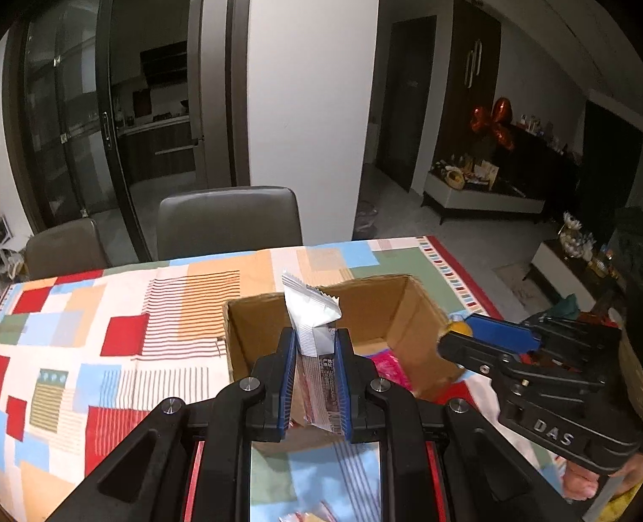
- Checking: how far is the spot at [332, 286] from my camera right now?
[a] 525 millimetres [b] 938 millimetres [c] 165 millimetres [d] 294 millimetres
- [d] 294 millimetres
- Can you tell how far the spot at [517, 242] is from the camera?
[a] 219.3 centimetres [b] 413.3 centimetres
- [a] 219.3 centimetres
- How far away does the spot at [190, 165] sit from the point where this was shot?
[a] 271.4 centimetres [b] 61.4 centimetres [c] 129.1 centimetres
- [a] 271.4 centimetres
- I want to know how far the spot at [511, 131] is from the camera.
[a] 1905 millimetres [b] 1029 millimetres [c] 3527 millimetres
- [a] 1905 millimetres
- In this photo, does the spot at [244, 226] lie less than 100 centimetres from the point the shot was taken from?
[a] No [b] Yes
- [b] Yes
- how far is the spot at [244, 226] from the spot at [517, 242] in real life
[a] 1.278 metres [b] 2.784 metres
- [b] 2.784 metres
